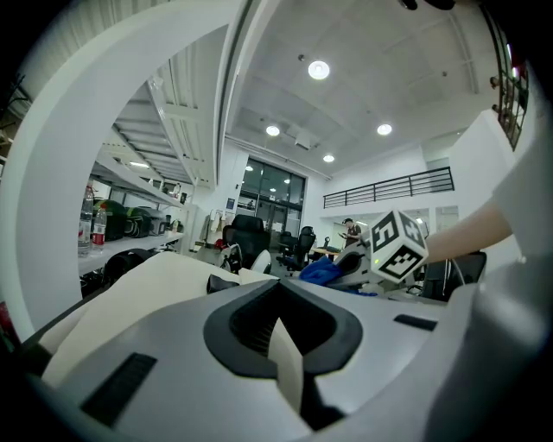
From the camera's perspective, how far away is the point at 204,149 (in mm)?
2256

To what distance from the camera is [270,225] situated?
609.5cm

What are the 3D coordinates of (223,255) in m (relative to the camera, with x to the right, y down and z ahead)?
(-0.441, 0.328, 1.000)

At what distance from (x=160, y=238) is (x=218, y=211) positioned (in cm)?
404.3

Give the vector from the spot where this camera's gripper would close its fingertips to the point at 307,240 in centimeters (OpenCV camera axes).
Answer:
(52.7, 37.7, 213.9)

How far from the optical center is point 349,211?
217.28 inches

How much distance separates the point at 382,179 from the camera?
14.358 feet

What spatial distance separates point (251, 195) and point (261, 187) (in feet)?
2.022

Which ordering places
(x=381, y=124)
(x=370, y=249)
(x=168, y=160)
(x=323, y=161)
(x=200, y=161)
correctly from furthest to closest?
(x=323, y=161)
(x=381, y=124)
(x=200, y=161)
(x=168, y=160)
(x=370, y=249)

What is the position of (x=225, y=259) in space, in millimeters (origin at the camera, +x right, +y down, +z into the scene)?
(-414, 351, 986)

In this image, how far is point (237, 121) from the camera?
16.520ft

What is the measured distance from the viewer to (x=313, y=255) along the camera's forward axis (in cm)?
390.0

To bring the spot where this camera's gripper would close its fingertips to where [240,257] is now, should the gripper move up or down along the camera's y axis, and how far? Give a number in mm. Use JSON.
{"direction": "down", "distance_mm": 337}

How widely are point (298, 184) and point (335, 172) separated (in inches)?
97.67

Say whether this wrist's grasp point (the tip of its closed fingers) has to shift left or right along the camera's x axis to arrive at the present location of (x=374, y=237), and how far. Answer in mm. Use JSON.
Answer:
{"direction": "right", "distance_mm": 151}

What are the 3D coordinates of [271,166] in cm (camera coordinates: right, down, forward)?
(-26.7, -256.2, 638.2)

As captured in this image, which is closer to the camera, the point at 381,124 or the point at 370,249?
the point at 370,249

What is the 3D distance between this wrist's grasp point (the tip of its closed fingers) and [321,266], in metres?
0.164

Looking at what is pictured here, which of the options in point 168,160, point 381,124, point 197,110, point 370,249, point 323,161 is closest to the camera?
point 370,249

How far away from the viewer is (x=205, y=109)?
4.163 feet

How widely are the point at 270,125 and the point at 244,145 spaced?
1.458 m

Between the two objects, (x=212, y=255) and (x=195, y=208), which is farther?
(x=195, y=208)

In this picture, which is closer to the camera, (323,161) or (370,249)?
(370,249)

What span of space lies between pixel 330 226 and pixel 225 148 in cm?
666.8

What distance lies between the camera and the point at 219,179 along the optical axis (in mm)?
4624

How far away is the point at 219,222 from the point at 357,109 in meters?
6.776

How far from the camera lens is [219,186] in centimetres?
509.9
